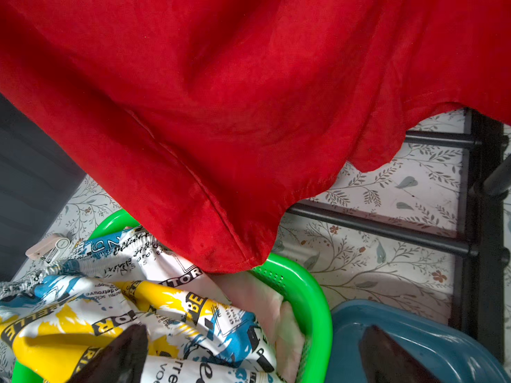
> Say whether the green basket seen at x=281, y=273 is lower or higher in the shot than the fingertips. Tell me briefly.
In the shot, the green basket seen at x=281, y=273 appears higher than the fingertips.
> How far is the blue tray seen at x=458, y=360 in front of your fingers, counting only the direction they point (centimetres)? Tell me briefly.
The blue tray seen at x=458, y=360: 8.9 cm.
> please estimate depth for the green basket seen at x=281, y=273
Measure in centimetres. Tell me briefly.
Estimated at 27.1 cm.
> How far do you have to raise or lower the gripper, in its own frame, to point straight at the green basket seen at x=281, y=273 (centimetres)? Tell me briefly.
It's 9.9 cm down in the gripper's frame.
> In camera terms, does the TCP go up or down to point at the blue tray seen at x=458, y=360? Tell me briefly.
Down.
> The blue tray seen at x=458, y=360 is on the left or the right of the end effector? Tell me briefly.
Looks like right.
